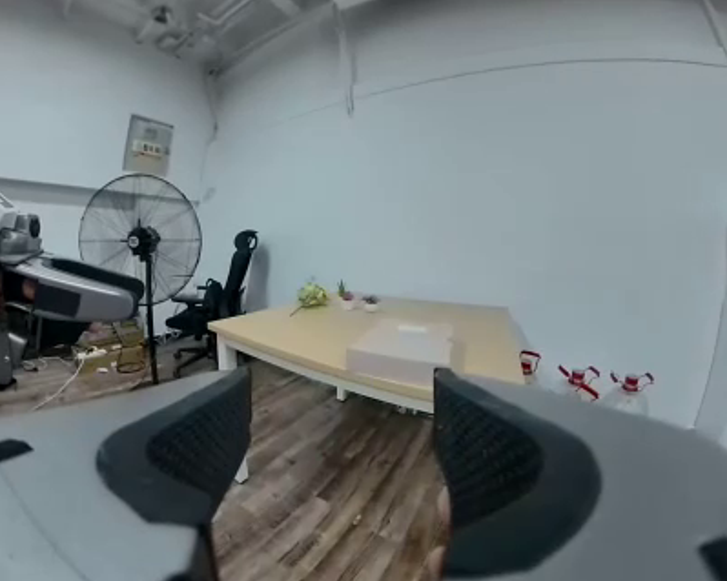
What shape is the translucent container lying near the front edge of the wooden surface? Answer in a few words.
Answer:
A flat rectangular box
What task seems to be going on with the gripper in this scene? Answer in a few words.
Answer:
Approaching a table with items on it
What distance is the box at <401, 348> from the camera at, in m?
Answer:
Approx. 0.68 m
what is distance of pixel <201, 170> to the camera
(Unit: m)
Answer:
Approx. 2.38 m
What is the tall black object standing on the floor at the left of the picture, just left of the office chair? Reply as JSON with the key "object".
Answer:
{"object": "pedestal fan"}
